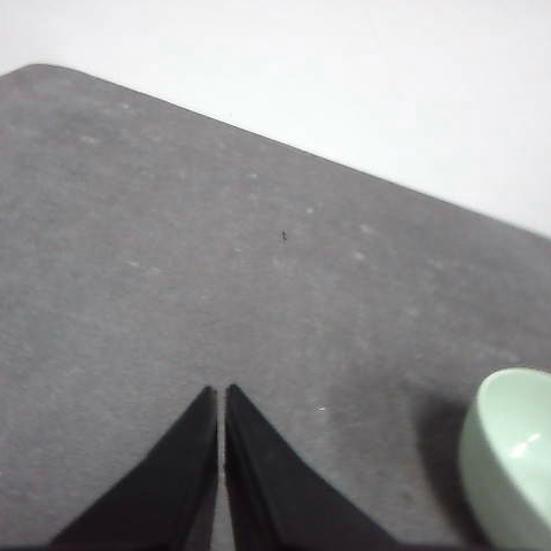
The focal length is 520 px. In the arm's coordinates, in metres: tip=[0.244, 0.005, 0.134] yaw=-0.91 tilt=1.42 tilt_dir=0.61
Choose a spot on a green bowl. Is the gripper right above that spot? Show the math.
Green bowl: at (526, 457)
Spot straight below the gripper: below the picture
Error right in the picture ≈ 0.219 m
Error up in the picture ≈ 0.124 m
Picture right, in the arm's axes = (cos(yaw), sin(yaw)) = (cos(-0.91), sin(-0.91)) = (0.614, -0.790)
Picture up, in the arm's axes = (-sin(yaw), cos(yaw)) = (0.790, 0.614)
Move = error right · picture right + error up · picture up = 0.219 · (0.614, -0.790) + 0.124 · (0.790, 0.614) = (0.232, -0.097) m
Target = tip + move = (0.244, 0.005) + (0.232, -0.097) = (0.476, -0.092) m
Length of the move = √(0.232² + (-0.097)²) = 0.251 m
Lined up (within 0.02 m)? 0.251 ≥ 0.02, so no
